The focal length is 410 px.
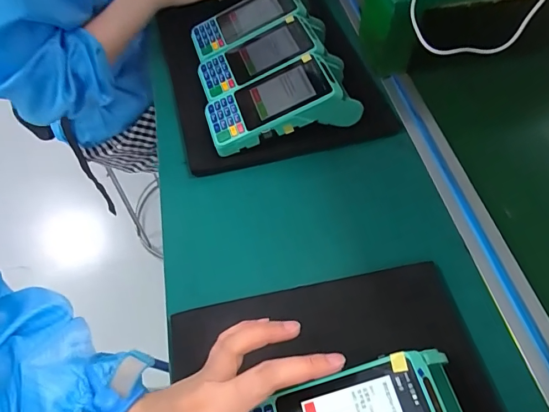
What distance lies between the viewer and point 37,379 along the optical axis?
0.893 ft

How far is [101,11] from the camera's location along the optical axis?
0.54m

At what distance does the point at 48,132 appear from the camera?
72.9 centimetres

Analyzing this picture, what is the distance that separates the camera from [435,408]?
270 millimetres

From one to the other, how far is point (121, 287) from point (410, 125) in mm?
2238

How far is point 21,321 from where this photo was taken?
327 millimetres

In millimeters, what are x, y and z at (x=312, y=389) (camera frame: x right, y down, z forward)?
(28, 131, 295)

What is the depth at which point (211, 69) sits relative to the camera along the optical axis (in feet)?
1.67

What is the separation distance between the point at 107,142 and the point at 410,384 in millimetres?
632

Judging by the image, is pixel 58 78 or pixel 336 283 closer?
pixel 336 283

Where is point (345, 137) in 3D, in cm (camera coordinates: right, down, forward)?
(8.2, -7.9, 47.8)

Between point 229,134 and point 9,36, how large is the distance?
0.27 metres

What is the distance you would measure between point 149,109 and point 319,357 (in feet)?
1.84

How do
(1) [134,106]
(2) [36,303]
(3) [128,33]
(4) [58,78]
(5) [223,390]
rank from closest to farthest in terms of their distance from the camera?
(5) [223,390] → (2) [36,303] → (4) [58,78] → (3) [128,33] → (1) [134,106]

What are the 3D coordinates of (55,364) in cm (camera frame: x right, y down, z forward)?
(-15.4, 11.1, 29.0)

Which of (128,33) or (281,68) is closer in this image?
(281,68)

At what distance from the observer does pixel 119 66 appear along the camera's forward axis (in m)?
0.63

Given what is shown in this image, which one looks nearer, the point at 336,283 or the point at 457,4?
the point at 336,283

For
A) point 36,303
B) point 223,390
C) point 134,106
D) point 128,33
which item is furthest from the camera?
point 134,106

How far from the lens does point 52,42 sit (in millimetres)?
483

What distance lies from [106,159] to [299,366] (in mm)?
622

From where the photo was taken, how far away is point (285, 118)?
17.13 inches

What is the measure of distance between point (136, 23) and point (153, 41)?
33 millimetres
